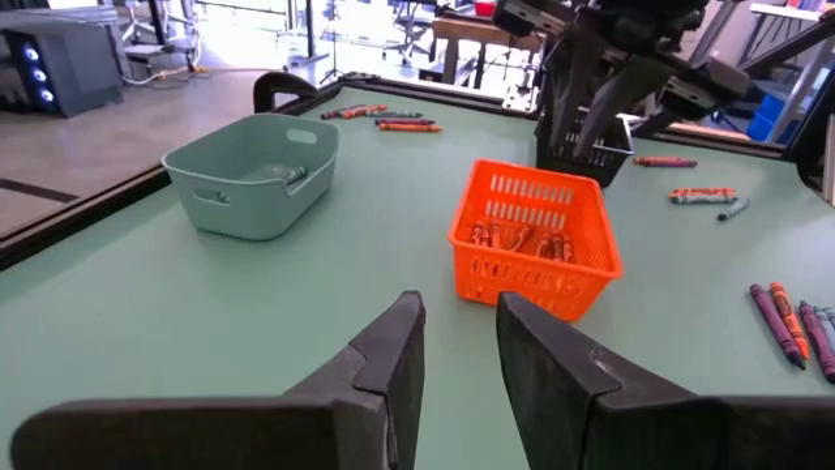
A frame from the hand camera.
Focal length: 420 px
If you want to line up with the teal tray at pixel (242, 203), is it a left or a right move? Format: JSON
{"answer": "left"}
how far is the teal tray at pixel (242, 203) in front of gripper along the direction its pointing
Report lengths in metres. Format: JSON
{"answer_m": 0.239}
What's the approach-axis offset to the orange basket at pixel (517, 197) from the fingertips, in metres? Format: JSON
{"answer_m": 0.317}
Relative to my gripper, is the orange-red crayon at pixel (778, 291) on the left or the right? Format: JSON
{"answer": "right"}
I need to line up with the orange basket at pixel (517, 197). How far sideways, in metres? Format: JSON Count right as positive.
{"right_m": 0.085}
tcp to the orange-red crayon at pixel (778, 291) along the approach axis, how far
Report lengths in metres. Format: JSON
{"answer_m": 0.236}
